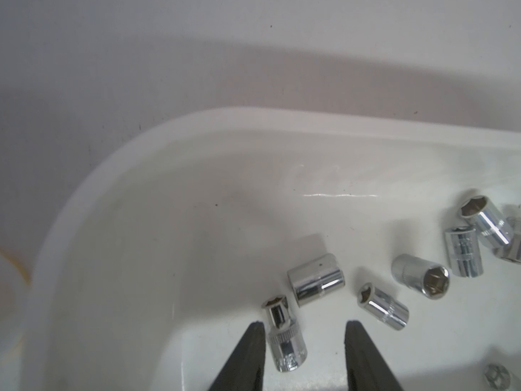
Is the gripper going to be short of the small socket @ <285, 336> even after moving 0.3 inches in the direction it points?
yes

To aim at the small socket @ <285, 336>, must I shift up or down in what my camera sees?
down

